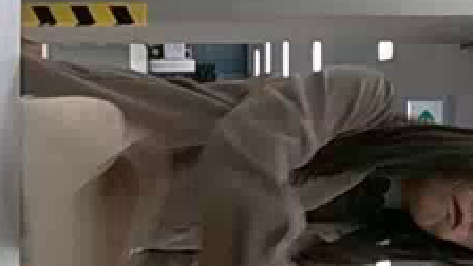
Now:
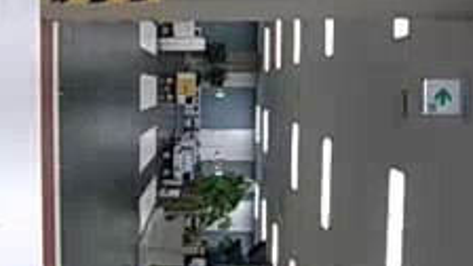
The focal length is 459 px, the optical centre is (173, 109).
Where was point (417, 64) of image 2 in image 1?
[401, 84]
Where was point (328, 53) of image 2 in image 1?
[316, 75]
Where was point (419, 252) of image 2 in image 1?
out of view
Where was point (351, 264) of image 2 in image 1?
out of view
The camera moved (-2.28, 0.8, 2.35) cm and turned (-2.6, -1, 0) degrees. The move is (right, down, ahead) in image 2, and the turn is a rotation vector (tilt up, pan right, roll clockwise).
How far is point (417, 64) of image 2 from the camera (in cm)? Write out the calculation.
Same point in image 1: (401, 84)
Lens distortion: small
Corrected for the turn = (401, 84) rotated by (2.6, 1, 0) degrees = (412, 63)
Disparity in x = 412 - 417 = -5 px, too small to triangulate
Estimated depth: about 362.0 cm
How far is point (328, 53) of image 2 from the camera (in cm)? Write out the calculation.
Same point in image 1: (316, 75)
Lens distortion: small
Corrected for the turn = (316, 75) rotated by (2.6, 1, 0) degrees = (325, 54)
Disparity in x = 325 - 328 = -3 px, too small to triangulate
Estimated depth: about 640.5 cm
